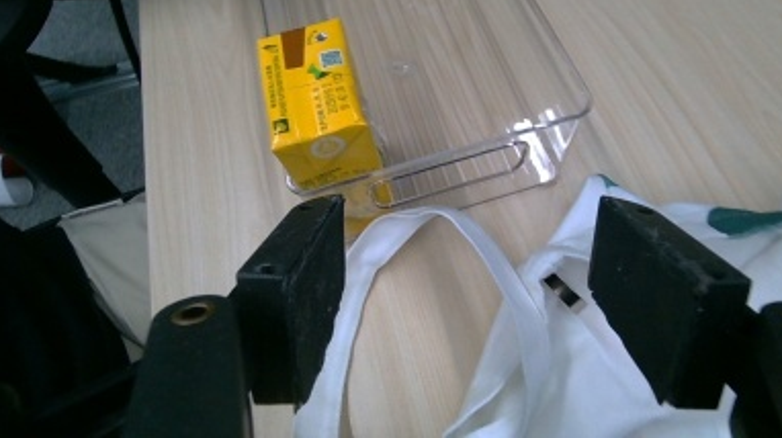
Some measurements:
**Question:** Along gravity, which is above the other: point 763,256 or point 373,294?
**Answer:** point 763,256

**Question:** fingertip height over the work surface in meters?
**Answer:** approximately 0.158 metres

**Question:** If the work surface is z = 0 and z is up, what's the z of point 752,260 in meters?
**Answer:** approximately 0.037 metres

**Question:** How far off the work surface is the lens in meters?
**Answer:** approximately 0.262 metres

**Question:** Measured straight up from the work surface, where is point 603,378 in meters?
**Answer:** approximately 0.033 metres

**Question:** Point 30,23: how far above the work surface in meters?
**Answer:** approximately 0.031 metres

